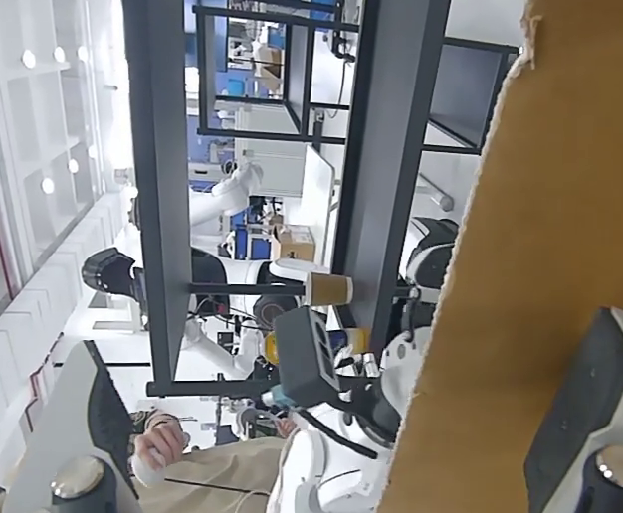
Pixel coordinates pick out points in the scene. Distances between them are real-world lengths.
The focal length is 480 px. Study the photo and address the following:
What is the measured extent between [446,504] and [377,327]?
621 mm

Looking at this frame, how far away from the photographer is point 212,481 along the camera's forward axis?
89.7cm

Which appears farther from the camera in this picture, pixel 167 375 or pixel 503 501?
pixel 167 375

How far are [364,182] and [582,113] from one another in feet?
2.603

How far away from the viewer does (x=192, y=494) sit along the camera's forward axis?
868mm

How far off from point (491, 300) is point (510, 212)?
20mm

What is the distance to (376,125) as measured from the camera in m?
0.824

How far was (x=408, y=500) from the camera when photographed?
137 mm

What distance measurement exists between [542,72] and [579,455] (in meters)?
0.069

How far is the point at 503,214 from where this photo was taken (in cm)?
9.6

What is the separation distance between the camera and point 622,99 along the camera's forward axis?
0.290 feet

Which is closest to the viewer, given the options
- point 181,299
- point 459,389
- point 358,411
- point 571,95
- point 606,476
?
point 606,476

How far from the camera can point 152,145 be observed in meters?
0.616

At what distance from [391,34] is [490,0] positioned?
55.98 inches

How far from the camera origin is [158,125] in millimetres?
636

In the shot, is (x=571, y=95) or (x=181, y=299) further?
(x=181, y=299)

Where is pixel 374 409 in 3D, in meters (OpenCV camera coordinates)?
(0.047, 0.124, 0.363)

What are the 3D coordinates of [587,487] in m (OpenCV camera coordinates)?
(0.041, 0.035, 0.065)

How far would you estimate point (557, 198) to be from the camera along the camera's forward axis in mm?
95

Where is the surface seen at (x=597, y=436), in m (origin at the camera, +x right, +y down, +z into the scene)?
(0.046, 0.030, 0.072)

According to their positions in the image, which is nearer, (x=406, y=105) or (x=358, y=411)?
(x=358, y=411)

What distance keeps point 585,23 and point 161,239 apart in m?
0.645

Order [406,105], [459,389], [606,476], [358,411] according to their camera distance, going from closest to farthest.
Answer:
1. [606,476]
2. [459,389]
3. [358,411]
4. [406,105]
